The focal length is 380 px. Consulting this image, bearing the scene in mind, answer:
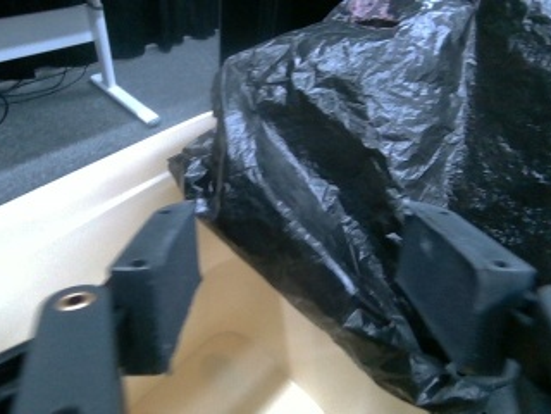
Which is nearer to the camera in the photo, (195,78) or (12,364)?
(12,364)

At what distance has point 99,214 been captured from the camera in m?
0.16

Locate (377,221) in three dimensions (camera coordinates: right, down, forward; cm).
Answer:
(3.8, 0.5, 14.2)

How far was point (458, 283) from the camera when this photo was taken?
0.08 metres

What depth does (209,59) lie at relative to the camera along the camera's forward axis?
2158mm

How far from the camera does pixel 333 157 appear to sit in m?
0.15

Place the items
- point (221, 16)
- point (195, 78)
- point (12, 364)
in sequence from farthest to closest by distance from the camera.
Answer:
1. point (195, 78)
2. point (221, 16)
3. point (12, 364)

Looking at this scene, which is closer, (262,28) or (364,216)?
(364,216)

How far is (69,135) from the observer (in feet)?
4.98

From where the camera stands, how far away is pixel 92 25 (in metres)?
1.57

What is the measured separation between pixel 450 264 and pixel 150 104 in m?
1.87

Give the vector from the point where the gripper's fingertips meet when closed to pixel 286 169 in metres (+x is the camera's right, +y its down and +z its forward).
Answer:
(-0.001, -0.022, 0.032)

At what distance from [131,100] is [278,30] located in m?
0.77

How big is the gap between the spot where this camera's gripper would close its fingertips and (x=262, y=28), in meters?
1.36

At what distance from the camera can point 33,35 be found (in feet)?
4.75

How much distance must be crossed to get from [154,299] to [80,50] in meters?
2.17

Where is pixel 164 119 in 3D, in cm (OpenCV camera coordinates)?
(-50.9, -39.8, 169.0)

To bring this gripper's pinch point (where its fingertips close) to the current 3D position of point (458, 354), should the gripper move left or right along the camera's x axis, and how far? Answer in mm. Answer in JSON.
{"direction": "right", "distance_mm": 32}

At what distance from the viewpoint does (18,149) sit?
1420 millimetres

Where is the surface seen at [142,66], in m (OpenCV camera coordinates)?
(-0.723, -0.759, 1.992)

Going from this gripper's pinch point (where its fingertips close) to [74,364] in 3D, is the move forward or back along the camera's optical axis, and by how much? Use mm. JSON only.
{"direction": "back", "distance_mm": 62}

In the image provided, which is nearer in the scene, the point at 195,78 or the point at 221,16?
the point at 221,16

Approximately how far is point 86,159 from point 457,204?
153.0 centimetres

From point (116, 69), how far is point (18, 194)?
0.94m

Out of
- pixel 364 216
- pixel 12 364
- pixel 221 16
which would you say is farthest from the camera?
pixel 221 16

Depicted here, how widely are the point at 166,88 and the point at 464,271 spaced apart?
1.99 m

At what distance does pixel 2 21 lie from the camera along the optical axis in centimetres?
134.8
